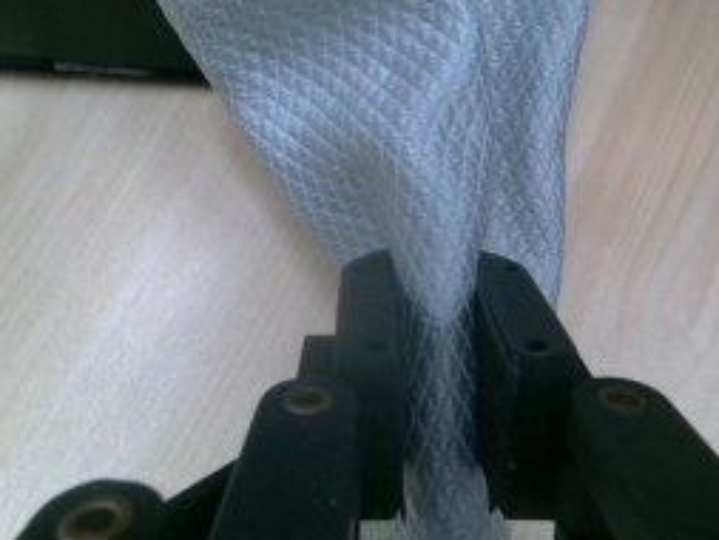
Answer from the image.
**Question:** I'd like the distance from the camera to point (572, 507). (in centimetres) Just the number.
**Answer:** 6.7

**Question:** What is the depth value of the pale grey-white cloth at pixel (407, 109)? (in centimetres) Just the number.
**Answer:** 8.3

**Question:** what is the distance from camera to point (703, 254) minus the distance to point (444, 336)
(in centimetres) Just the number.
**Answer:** 6.8

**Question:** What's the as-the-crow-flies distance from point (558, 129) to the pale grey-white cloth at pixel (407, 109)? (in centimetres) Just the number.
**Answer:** 3.2

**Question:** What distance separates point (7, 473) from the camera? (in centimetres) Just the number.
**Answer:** 12.5

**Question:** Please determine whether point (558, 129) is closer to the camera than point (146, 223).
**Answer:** yes

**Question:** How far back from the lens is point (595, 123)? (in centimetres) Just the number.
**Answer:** 15.4

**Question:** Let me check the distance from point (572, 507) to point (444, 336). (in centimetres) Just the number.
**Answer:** 2.5

